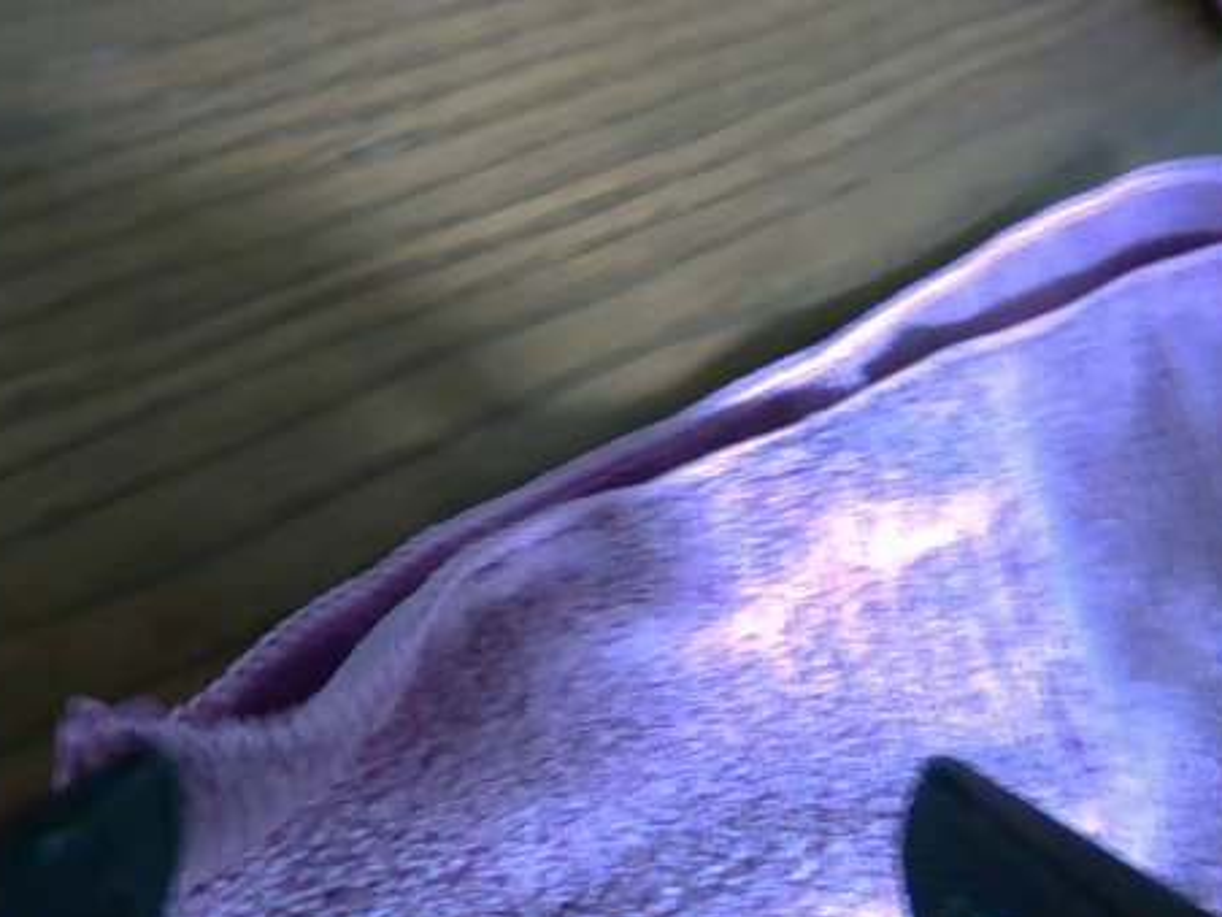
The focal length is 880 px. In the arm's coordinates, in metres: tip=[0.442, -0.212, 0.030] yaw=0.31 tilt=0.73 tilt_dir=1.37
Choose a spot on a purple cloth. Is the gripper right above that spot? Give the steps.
Purple cloth: pixel (996, 542)
Going straight down, the gripper lands at: (428, 758)
Gap right in the image ≈ 0.112 m
Gap up in the image ≈ 0.037 m
Image right, in the arm's axes = (cos(yaw), sin(yaw)) = (cos(0.31), sin(0.31)) = (0.952, 0.305)
Image up, in the arm's axes = (-sin(yaw), cos(yaw)) = (-0.305, 0.952)
Move = gap right * image right + gap up * image up = 0.112 * (0.952, 0.305) + 0.037 * (-0.305, 0.952) = (0.095, 0.069) m
New position = tip + move = (0.442, -0.212) + (0.095, 0.069) = (0.537, -0.143) m
Length of the move = sqrt(0.095^2 + 0.069^2) = 0.117 m
Lined up (within 0.02 m)? 0.117 >= 0.02, so no
